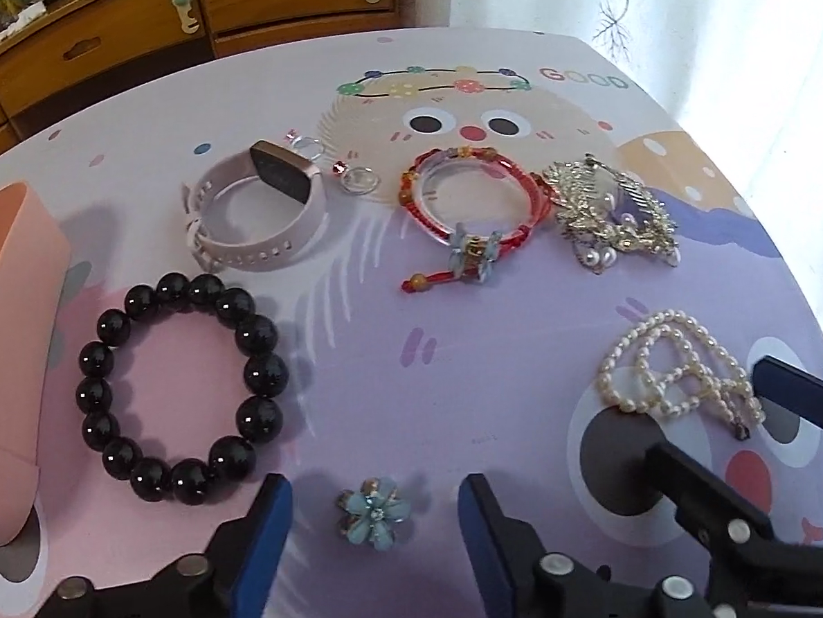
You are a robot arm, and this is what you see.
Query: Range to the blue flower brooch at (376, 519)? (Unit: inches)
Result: Close to 4.8 in.
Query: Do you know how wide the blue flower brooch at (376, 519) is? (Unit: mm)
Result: Roughly 22 mm.
